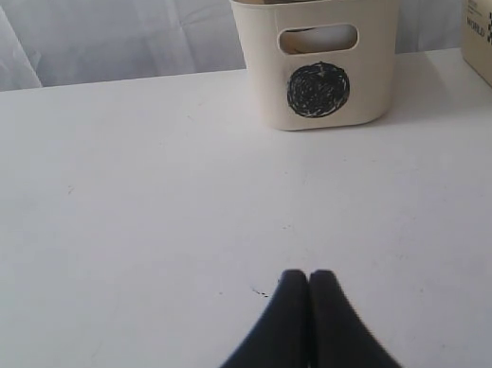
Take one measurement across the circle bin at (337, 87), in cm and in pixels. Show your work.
Real size ≈ 15.5 cm
Opposite edges: (244, 52), (394, 52)
Size in the image = 394 − 244 = 150 px
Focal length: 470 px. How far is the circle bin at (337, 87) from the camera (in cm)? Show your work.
Depth = focal length × real size / size in the image = 470 × 15.5 / 150 = 48.6 cm
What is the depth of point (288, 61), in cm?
46.9
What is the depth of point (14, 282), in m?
0.368
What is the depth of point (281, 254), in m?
0.364
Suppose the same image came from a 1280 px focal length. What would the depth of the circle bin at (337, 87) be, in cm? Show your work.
Depth = focal length × real size / size in the image = 1280 × 15.5 / 150 = 132.3 cm
